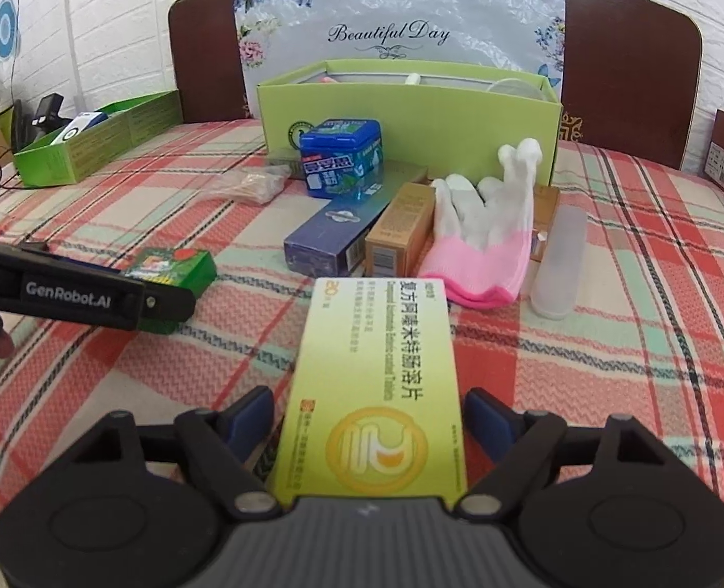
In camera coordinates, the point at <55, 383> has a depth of 17 cm.
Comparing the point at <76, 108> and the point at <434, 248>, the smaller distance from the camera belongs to the point at <434, 248>.
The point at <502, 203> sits 24 cm from the camera.
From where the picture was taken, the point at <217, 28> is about 49 cm away.
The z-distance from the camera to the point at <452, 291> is 21 cm.
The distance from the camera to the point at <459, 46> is 42 cm.
